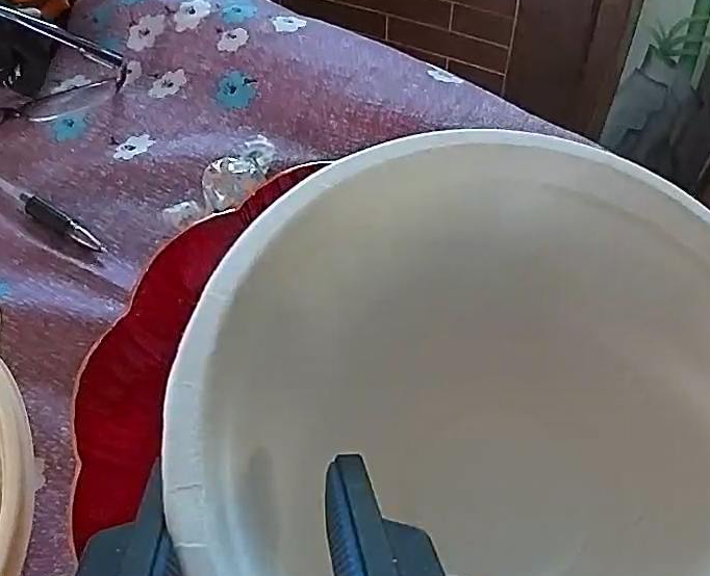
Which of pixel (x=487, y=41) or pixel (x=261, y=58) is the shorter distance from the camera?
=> pixel (x=261, y=58)
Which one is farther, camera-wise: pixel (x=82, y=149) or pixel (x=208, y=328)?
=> pixel (x=82, y=149)
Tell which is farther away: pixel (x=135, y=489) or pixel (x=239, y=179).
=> pixel (x=239, y=179)
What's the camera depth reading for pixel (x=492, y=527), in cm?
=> about 14.4 centimeters
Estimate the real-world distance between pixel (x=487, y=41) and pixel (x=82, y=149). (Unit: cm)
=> about 76.4 centimeters
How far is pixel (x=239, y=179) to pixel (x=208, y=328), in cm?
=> about 16.2 centimeters
